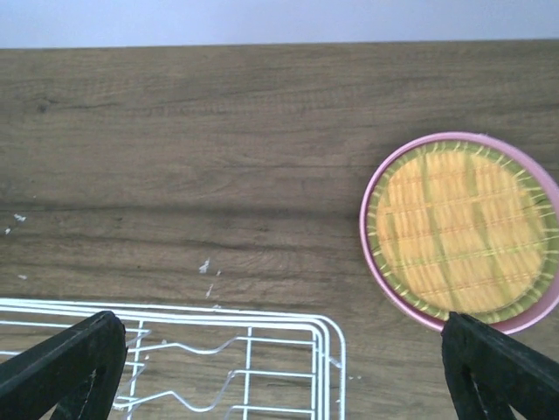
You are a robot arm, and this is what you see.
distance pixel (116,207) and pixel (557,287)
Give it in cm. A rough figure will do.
46
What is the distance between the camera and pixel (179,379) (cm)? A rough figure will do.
34
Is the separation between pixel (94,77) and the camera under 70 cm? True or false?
True
